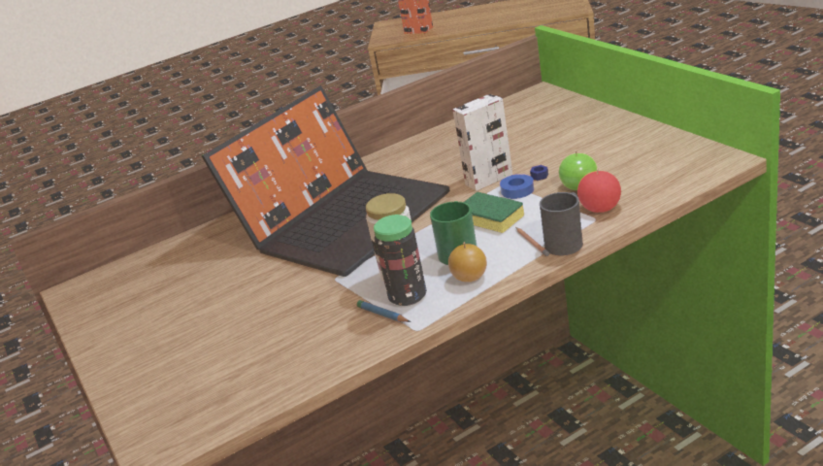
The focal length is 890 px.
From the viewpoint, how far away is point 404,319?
1.410 m

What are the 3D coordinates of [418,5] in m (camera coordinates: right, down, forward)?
(0.027, -0.842, 3.303)

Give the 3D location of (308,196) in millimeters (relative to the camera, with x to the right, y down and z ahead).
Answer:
(-206, -73, 1782)

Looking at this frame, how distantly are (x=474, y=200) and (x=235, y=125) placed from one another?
3030mm

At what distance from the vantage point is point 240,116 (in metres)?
4.576

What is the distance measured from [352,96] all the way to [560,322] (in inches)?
91.81

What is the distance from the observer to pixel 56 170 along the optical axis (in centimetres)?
439.5

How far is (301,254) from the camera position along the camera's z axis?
1.638m

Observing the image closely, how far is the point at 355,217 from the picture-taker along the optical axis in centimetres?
172.1

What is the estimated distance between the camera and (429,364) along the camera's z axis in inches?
91.72

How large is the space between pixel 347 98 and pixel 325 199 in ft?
9.155

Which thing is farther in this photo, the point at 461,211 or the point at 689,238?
the point at 689,238

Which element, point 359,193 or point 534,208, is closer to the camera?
point 534,208

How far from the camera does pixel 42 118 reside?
16.799 feet

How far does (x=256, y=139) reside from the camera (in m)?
1.723

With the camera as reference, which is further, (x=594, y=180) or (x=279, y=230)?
(x=279, y=230)

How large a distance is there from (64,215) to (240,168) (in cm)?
253.8

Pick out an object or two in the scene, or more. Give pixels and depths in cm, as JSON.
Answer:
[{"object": "mug", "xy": [451, 230], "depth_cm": 150.0}, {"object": "sponge", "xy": [494, 212], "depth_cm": 161.2}]
